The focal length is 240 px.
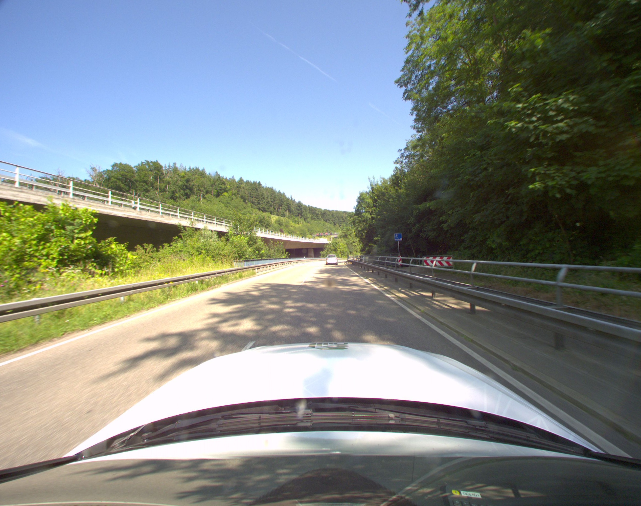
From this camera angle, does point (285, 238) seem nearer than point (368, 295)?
No

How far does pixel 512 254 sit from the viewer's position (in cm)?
981

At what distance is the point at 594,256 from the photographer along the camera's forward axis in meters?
7.71

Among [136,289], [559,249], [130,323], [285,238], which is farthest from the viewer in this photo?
[285,238]

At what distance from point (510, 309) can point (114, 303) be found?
9038 mm

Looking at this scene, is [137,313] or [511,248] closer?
[137,313]

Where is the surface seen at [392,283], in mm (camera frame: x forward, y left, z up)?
(11059, -3121, -1434)

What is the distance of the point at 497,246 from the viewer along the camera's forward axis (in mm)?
10795

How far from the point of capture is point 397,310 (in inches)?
247

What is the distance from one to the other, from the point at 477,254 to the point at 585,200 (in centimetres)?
828

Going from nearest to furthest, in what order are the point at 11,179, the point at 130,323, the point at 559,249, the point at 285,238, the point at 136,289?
the point at 130,323
the point at 136,289
the point at 559,249
the point at 11,179
the point at 285,238

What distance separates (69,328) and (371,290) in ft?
27.9

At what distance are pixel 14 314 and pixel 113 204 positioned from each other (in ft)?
59.6

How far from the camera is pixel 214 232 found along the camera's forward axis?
2580 centimetres

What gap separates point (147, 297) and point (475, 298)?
29.7ft

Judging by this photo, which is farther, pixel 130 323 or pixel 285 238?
pixel 285 238

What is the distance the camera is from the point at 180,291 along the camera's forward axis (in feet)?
28.5

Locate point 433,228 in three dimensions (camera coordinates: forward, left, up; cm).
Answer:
(1885, -850, 176)

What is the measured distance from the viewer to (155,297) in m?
7.59

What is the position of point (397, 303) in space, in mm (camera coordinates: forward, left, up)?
(7215, -2182, -1530)

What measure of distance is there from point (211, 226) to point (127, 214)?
38.5ft

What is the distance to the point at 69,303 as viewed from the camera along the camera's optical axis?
5.19 meters

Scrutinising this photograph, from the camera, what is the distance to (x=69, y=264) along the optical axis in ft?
29.3
